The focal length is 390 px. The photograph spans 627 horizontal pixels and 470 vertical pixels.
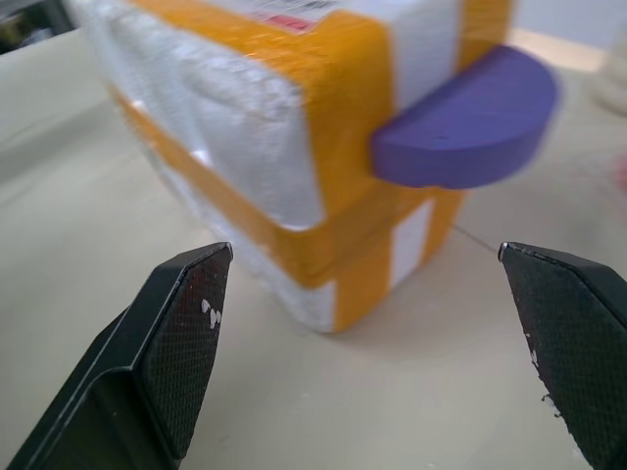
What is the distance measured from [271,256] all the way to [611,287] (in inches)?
6.46

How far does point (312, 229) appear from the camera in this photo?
0.170 m

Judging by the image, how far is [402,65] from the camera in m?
0.142

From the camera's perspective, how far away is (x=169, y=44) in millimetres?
167

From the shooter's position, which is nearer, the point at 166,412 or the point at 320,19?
the point at 166,412

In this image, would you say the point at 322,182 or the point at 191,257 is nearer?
the point at 191,257

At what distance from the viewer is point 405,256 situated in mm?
263

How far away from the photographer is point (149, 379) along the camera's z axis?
0.194 feet

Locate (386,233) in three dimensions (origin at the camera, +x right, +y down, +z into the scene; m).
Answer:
(0.043, -0.001, 0.222)

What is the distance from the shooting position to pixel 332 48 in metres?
0.126

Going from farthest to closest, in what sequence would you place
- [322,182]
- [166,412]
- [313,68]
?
[322,182] > [313,68] > [166,412]

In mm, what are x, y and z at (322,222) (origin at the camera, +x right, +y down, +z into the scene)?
(5, -5, 168)

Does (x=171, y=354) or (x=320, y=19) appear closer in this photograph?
(x=171, y=354)

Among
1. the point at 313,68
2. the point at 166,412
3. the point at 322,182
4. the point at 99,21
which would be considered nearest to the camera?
the point at 166,412

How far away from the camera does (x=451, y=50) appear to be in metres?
0.158

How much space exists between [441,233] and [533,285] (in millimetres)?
205

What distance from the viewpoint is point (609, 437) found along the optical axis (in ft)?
0.207

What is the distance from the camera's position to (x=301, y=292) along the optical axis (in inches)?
8.59

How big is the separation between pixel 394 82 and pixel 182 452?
0.133 m

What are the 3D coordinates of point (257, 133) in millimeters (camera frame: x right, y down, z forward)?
(-19, -36, 139)

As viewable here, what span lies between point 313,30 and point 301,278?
11.6cm

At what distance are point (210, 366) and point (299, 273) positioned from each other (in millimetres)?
119

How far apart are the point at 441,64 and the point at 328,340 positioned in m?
0.187
